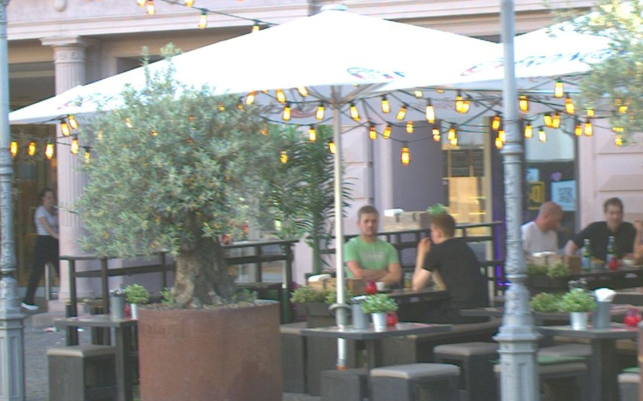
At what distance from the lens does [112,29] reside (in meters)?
23.2

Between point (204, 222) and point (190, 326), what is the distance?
2.25ft

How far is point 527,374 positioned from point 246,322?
7.67 ft

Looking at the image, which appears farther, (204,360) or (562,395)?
(204,360)

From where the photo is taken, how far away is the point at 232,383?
13.3m

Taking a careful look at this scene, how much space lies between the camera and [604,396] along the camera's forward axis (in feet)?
42.8

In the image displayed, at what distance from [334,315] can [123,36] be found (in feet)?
28.3

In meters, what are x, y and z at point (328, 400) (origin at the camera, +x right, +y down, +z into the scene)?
(0.05, 1.52, 15.64)

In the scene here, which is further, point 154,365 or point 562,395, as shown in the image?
point 154,365

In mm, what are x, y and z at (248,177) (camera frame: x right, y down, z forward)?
(-469, -145, 13113)

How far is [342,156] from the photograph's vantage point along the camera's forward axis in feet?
60.5

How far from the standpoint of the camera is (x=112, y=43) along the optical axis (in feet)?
77.8

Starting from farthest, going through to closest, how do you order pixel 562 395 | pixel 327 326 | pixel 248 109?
pixel 327 326 → pixel 248 109 → pixel 562 395

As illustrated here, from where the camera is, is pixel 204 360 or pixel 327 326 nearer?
pixel 204 360

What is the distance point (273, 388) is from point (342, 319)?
2496mm

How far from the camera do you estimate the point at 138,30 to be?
23.1 meters

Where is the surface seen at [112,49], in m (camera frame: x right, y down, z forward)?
(-2.42, -1.74, 23.71)

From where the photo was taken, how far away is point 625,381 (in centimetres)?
1207

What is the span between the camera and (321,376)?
53.6 feet

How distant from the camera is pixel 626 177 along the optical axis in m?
20.9

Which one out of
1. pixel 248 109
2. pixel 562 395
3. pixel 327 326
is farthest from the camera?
pixel 327 326

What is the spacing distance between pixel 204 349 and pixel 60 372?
530 centimetres

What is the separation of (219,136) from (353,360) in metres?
3.16
